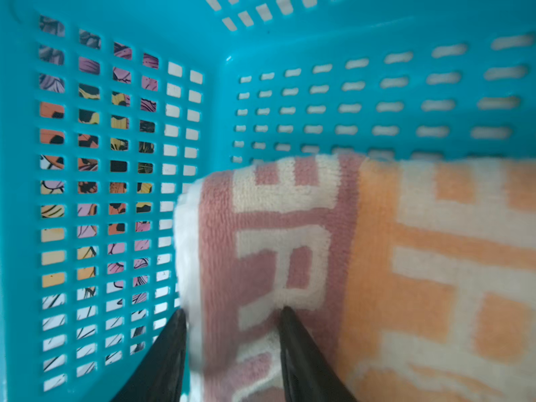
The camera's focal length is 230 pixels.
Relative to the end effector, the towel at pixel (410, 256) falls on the right.
